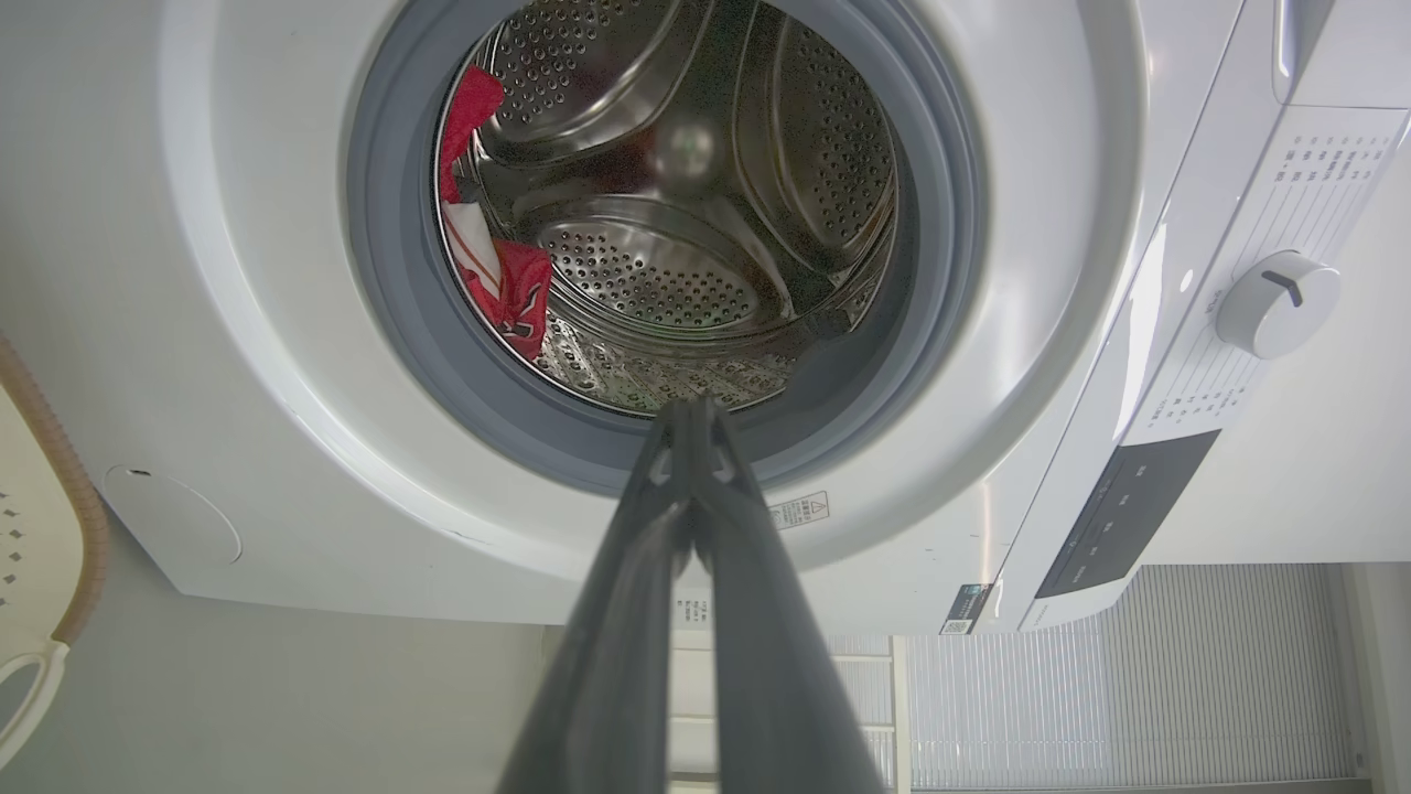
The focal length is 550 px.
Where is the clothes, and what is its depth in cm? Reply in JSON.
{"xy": [497, 281], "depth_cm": 49.8}
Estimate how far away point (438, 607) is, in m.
0.458
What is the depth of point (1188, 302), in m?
0.290
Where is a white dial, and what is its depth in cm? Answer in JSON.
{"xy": [1279, 304], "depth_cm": 27.2}
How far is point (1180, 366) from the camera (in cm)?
31.4
